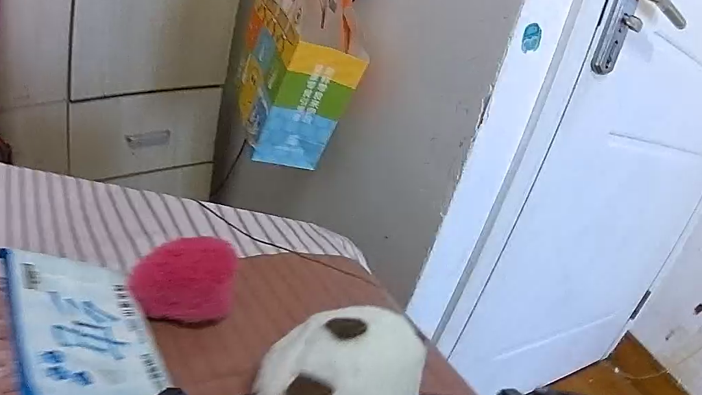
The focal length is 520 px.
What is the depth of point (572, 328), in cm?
112.4
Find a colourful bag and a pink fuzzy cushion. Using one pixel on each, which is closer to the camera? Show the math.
Colourful bag: pixel (298, 82), depth ≈ 64.6 cm
Pink fuzzy cushion: pixel (184, 280), depth ≈ 27.1 cm
Comparison: 27.1 < 64.6
Closer to the camera: pink fuzzy cushion
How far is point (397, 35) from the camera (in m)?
0.634
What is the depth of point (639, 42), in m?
0.596
